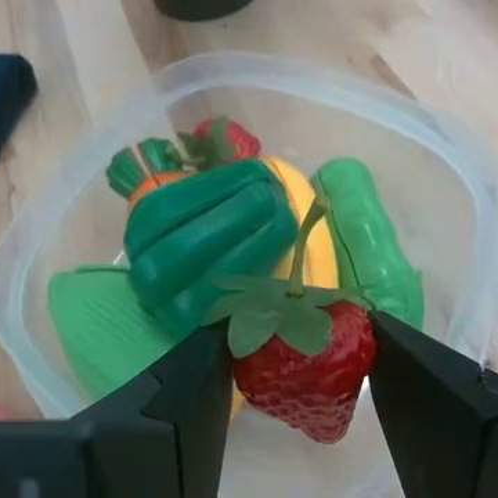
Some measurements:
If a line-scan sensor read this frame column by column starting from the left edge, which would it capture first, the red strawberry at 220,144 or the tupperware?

the red strawberry

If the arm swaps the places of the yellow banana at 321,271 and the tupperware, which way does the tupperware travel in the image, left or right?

left

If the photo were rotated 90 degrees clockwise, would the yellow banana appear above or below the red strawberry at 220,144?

below

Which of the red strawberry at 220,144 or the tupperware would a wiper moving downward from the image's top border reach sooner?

the red strawberry

